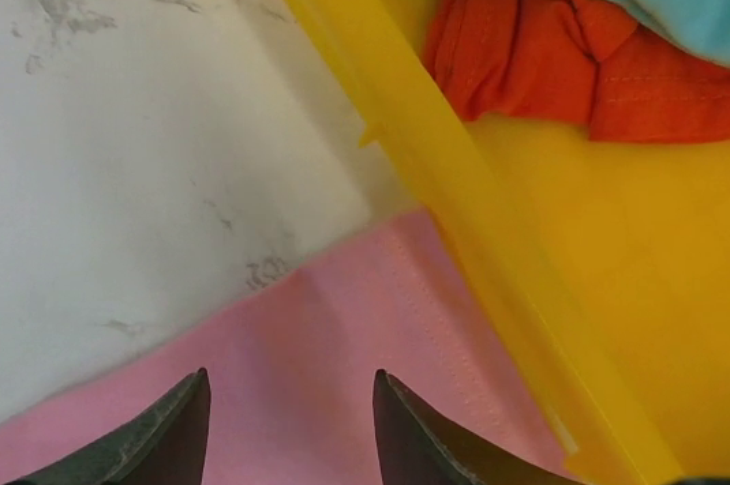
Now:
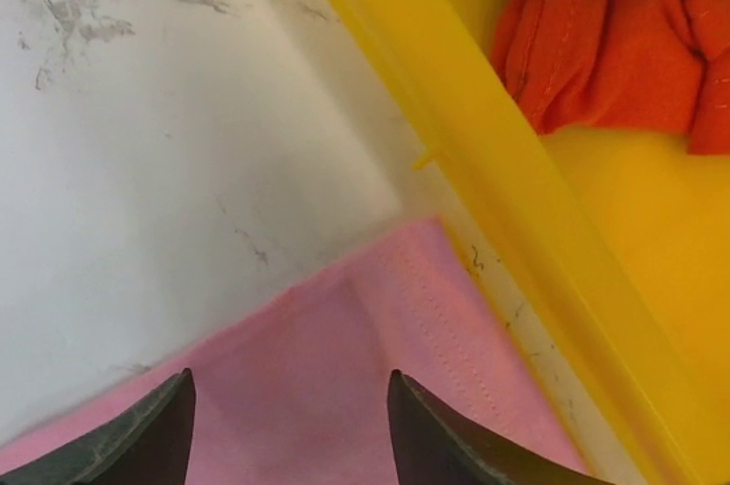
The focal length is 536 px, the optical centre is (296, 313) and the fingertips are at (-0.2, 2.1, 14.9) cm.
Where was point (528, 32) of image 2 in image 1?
[453, 34]
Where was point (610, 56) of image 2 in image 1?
[520, 55]
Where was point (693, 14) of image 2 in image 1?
[584, 23]
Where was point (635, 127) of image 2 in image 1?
[543, 116]
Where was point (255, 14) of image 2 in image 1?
[224, 14]
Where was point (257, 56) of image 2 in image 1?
[225, 49]
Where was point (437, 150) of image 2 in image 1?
[376, 127]
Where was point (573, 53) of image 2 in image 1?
[490, 52]
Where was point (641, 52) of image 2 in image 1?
[545, 53]
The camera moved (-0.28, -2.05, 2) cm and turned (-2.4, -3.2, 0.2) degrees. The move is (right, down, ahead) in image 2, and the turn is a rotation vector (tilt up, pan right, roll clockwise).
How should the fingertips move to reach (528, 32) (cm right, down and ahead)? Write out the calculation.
In image 1: (453, 34)
Lens distortion: small
Corrected for the turn = (453, 34) rotated by (2.4, 3.2, -0.2) degrees = (489, -1)
Parallax in x = 489 − 528 = -39 px
Pixels from centre = 489 − 296 = 193 px
Depth = (focal length × move right − pixels from centre × move ahead) / parallax = (536 × (-0.28) − 193 × 2) / (-39) = (-150.08 − 386) / (-39) = -536.08 / (-39) = 13.7 cm
Right of the camera = (x − centre x) × depth / focal length = (528 − 296) × 13.7 / 536 = 5.9 cm
Down from the camera = (y − centre y) × depth / focal length = (32 − 313) × 13.7 / 536 = -7.2 cm
From the fingertips = (right, down, depth) − fingertips = (5.9, -7.2, 13.7) − (-0.2, 2.1, 14.9) = (6.1, -9.3, -1.2) cm
Between the fingers? no
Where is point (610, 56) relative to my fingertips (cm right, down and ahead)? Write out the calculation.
In image 1: (520, 55)
Lens distortion: small
Corrected for the turn = (520, 55) rotated by (2.4, 3.2, -0.2) degrees = (560, 19)
Parallax in x = 560 − 610 = -50 px
Pixels from centre = 560 − 296 = 264 px
Depth = (focal length × move right − pixels from centre × move ahead) / parallax = (536 × (-0.28) − 264 × 2) / (-50) = (-150.08 − 528) / (-50) = -678.08 / (-50) = 13.6 cm
Right of the camera ≈ 8.1 cm
Down from the camera ≈ -6.6 cm
From the fingertips = (right, down, depth) − fingertips = (8.1, -6.6, 13.6) − (-0.2, 2.1, 14.9) = (8.3, -8.7, -1.3) cm
Between the fingers? no
